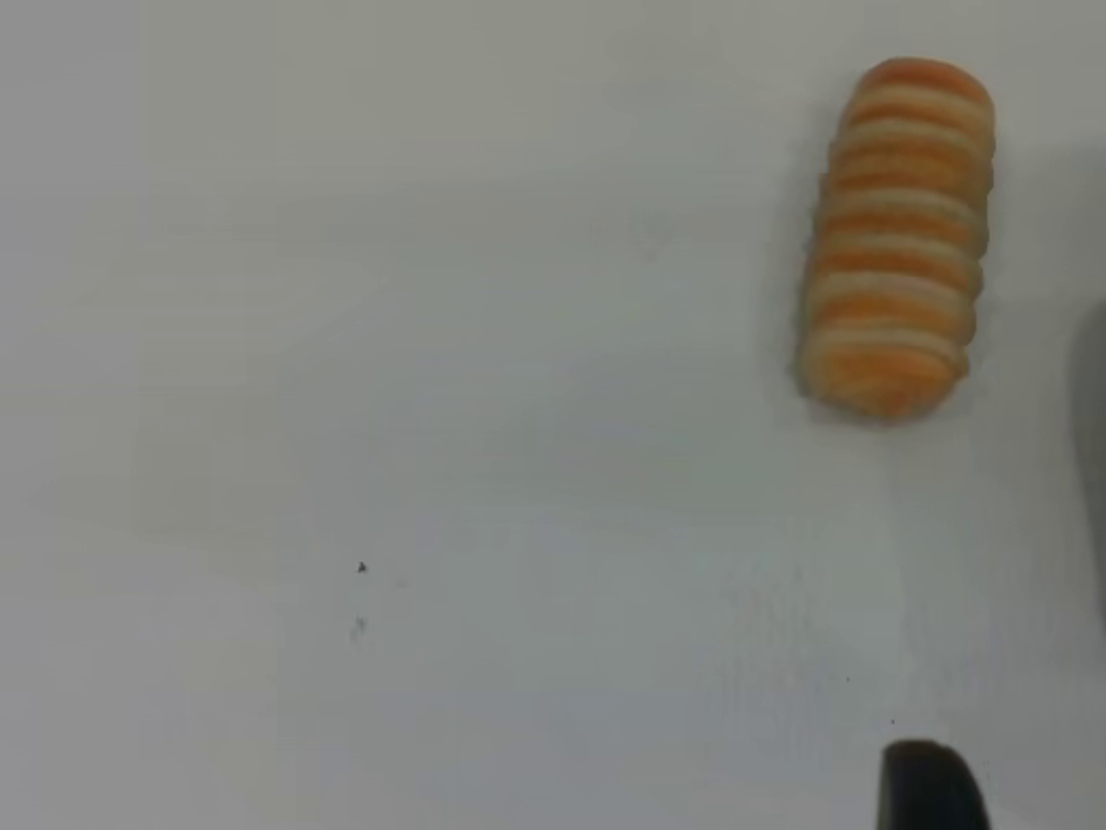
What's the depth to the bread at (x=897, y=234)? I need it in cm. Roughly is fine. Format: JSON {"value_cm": 48}
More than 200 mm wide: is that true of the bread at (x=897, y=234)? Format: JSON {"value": false}
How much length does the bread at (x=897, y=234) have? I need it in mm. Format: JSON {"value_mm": 135}
